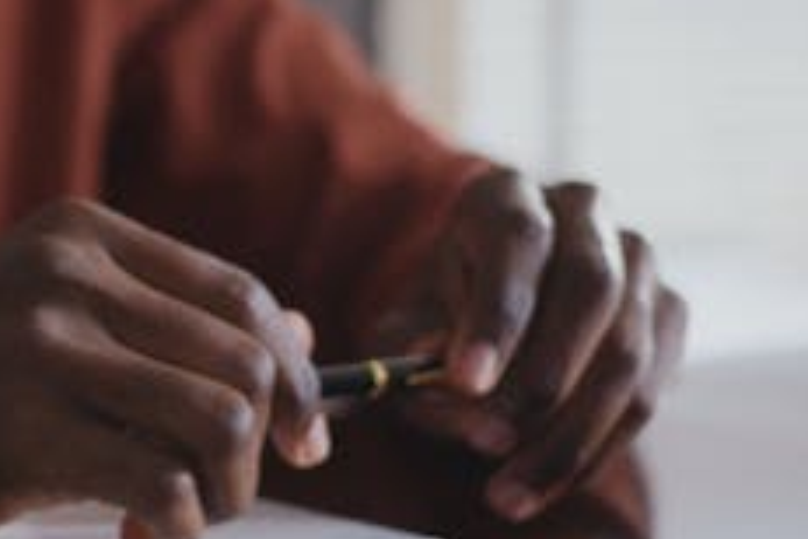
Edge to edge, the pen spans 0.009m.
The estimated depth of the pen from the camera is 0.818m.
